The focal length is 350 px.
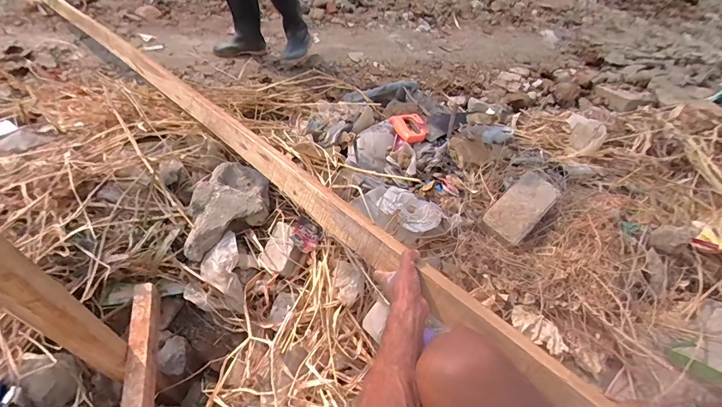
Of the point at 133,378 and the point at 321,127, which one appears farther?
the point at 321,127

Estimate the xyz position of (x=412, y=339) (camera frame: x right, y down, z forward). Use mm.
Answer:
(69, 182, 467)

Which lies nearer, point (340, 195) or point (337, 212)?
point (337, 212)

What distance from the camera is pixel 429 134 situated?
1086 mm

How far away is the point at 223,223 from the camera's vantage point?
0.832 meters

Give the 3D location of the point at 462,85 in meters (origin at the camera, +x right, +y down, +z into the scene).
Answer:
(0.494, -0.577, 1.706)

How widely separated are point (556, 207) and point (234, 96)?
1.149 metres

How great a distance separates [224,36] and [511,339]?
195.9 centimetres

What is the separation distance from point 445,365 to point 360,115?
888 millimetres

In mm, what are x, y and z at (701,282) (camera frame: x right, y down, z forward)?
(989, 228, 1014)

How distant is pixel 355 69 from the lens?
5.694 feet

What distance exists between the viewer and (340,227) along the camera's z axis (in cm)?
69.9

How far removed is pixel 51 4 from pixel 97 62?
518 millimetres

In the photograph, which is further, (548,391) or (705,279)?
(705,279)

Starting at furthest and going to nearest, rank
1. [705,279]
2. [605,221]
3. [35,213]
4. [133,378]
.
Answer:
[705,279] → [605,221] → [35,213] → [133,378]

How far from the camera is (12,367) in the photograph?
631 mm

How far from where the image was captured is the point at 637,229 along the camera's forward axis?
1.030 m

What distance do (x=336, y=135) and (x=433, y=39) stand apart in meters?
1.385

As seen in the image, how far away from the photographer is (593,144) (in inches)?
45.96

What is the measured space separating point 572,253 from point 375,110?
757 mm

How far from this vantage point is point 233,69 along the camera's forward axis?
5.556ft

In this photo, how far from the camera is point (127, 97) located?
96.2 centimetres

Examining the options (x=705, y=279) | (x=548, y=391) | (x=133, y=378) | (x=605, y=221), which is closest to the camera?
(x=548, y=391)
